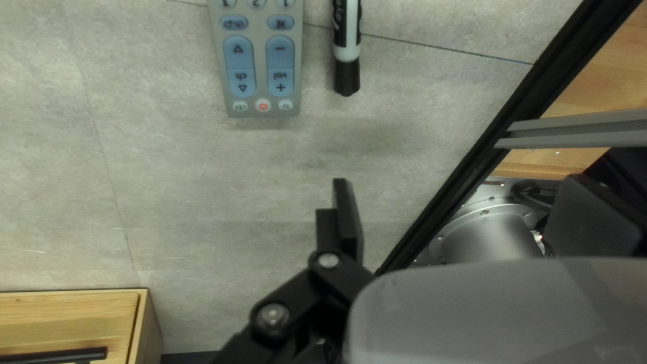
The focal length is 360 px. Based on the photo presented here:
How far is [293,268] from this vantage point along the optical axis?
447mm

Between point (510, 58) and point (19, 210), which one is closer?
point (510, 58)

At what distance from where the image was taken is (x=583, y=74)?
270mm

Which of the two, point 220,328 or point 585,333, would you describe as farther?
point 220,328

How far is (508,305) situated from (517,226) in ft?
1.21

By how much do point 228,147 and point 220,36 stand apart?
0.10m

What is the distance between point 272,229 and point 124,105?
0.606 feet

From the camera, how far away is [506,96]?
27.5cm

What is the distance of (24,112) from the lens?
0.768ft

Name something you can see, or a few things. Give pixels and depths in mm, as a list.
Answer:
- black-capped marker (346,54): 212 mm
- remote (263,61): 203 mm

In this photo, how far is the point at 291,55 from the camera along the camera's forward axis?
0.20 m

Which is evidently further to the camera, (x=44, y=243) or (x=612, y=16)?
(x=44, y=243)

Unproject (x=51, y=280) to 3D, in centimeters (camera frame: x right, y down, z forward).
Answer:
(-29.8, 10.6, 39.9)

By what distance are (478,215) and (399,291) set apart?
1.157 feet

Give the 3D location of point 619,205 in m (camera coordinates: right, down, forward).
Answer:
(0.100, 0.007, 0.122)

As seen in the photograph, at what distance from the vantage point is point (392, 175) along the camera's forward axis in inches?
13.02

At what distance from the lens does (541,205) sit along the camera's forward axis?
0.35 meters

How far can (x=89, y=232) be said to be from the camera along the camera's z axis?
1.120 ft
